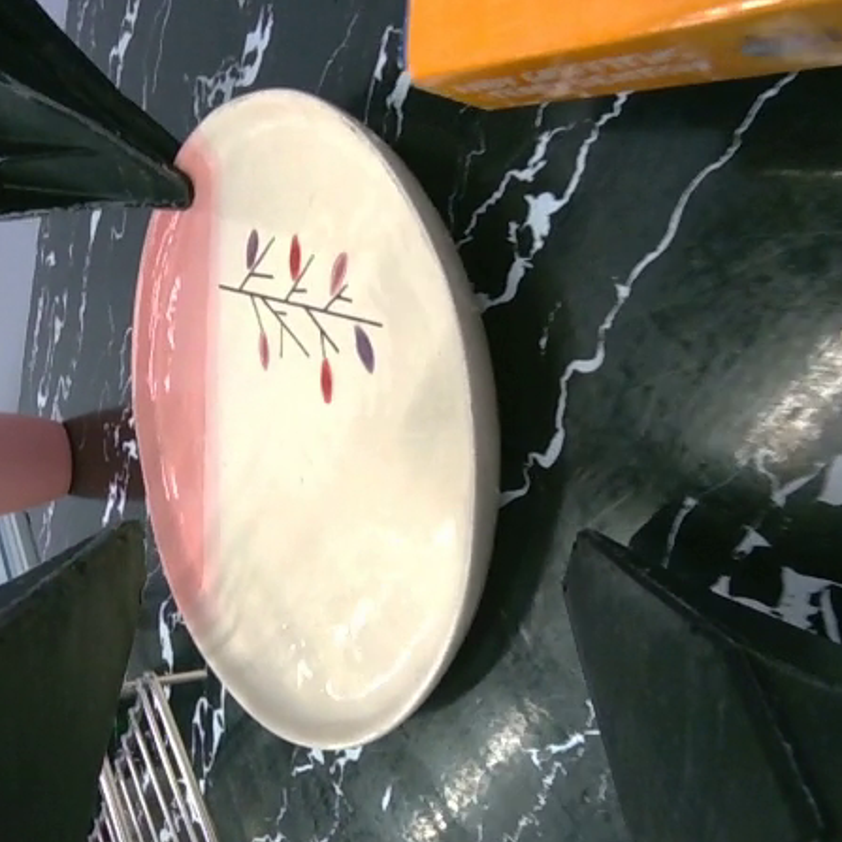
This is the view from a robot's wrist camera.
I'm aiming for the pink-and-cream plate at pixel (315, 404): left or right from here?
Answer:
left
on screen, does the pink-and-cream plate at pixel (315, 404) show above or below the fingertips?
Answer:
above
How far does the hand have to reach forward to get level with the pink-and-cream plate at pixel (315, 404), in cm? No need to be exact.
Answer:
8
